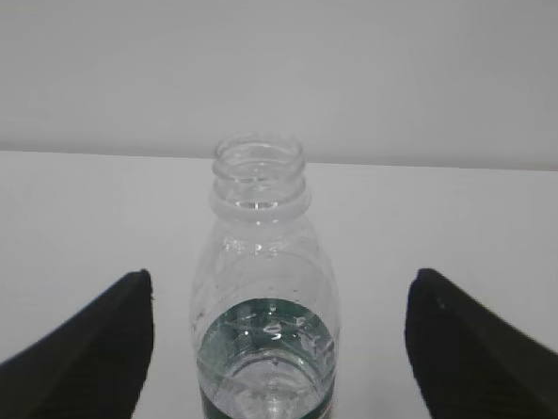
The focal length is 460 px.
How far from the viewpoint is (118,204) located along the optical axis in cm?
44.0

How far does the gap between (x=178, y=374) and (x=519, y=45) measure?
1.344 ft

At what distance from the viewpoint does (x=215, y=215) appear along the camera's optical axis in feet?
1.383

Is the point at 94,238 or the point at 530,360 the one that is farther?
the point at 94,238

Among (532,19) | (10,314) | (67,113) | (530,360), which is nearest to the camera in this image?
(530,360)

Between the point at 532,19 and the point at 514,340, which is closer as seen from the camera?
the point at 514,340

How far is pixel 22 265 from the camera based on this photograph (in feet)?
1.215

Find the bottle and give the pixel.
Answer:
[263,309]

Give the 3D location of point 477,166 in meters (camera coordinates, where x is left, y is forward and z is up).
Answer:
(-0.220, 0.512, 0.048)

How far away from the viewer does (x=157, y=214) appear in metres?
0.425

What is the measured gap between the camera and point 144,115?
1.686ft

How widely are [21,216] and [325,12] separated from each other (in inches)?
13.33

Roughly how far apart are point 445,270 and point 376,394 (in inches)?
4.93

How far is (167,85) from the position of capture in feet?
1.604

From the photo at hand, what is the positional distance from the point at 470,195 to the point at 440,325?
37.8 centimetres

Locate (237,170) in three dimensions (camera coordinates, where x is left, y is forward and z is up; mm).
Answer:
(13, 149, 13)

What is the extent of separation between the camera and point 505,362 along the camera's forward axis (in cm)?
7.6

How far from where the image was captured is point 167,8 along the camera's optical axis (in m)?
0.439
